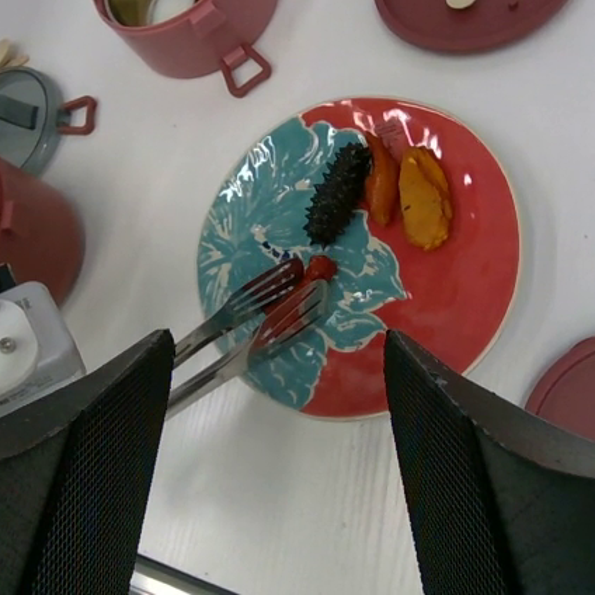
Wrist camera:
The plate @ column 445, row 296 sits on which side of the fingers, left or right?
right

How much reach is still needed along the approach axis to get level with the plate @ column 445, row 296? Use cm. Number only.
11.7

